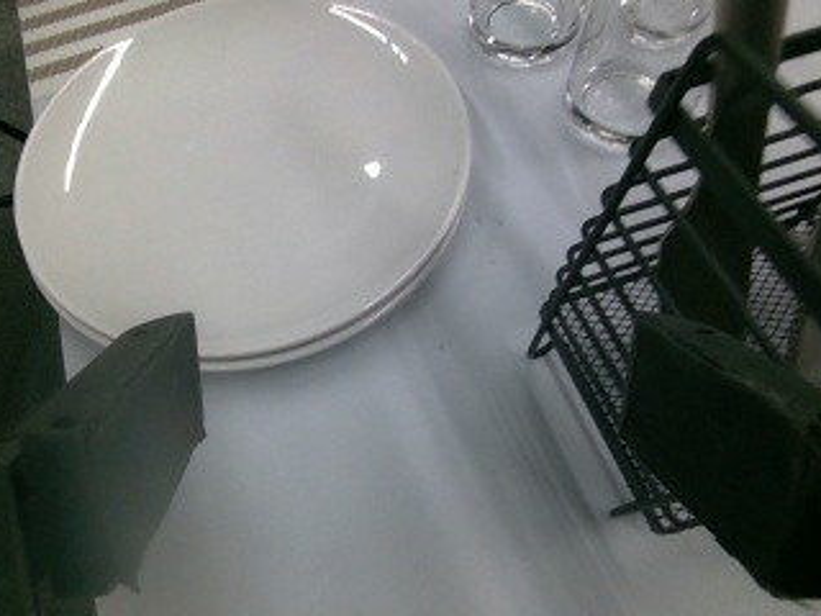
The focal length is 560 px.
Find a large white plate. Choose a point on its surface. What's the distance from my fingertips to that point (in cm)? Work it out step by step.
Where the fingertips would meet: at (404, 339), depth ≈ 11.2 cm
Large white plate: at (247, 160), depth ≈ 26.2 cm
Forward = object depth − fingertip depth = 26.2 − 11.2 = 15.0 cm
Right of the fingertips ≈ -6.2 cm
Down from the fingertips ≈ -7.5 cm
Distance = √(forward² + right² + down²) = √(15.0² + (-6.2)² + (-7.5)²) = 17.9 cm
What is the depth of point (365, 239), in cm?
23.1
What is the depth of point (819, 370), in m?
0.15
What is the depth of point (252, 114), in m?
0.28
